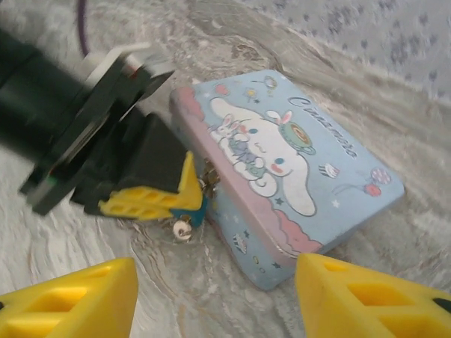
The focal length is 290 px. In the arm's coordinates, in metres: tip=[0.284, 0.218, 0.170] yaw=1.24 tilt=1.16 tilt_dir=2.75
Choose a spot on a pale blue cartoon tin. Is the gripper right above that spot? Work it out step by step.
Pale blue cartoon tin: pixel (300, 185)
Where the gripper would land: below the image
Error right in the image ≈ 0.074 m
Error up in the image ≈ 0.092 m
Image right, in the arm's axes = (cos(yaw), sin(yaw)) = (cos(1.24), sin(1.24)) = (0.325, 0.946)
Image up, in the arm's axes = (-sin(yaw), cos(yaw)) = (-0.946, 0.325)
Move = error right × image right + error up × image up = 0.074 × (0.325, 0.946) + 0.092 × (-0.946, 0.325) = (-0.063, 0.100) m
Goal = tip + move = (0.284, 0.218) + (-0.063, 0.100) = (0.221, 0.318) m
Distance to move = √((-0.063)² + 0.100²) = 0.118 m
Lined up (within 0.02 m)? 0.118 ≥ 0.02, so no
